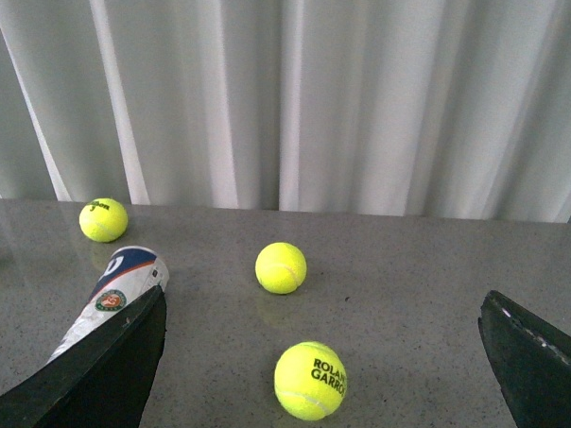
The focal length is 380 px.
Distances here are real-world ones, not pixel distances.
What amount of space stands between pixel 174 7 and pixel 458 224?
0.59 meters

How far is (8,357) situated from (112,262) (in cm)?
14.6

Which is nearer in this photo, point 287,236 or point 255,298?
point 255,298

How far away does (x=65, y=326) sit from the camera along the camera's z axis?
0.45 m

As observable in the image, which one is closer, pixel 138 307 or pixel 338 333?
pixel 138 307

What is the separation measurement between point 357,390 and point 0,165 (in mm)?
743

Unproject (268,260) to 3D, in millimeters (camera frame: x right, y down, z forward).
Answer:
(-21, 59, 484)

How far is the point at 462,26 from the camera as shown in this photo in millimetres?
563

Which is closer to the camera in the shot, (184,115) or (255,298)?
(255,298)

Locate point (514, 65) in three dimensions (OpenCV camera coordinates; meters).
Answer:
(0.344, -0.223, 0.559)

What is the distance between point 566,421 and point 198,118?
64.5cm

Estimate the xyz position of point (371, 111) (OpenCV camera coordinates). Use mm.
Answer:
(143, -171, 629)

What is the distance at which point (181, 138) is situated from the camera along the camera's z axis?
676 millimetres

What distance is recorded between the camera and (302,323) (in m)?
0.46

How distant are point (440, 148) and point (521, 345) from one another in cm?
65.0

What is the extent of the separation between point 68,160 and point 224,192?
0.943 ft

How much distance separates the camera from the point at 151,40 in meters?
0.57

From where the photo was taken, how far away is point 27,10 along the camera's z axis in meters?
0.55

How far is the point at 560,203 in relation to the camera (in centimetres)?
67.7

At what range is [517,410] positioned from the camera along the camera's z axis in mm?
85

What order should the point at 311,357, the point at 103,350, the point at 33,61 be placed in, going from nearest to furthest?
the point at 103,350 < the point at 311,357 < the point at 33,61

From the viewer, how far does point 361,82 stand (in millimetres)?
610

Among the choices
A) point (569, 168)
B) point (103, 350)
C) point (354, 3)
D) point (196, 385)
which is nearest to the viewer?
point (103, 350)
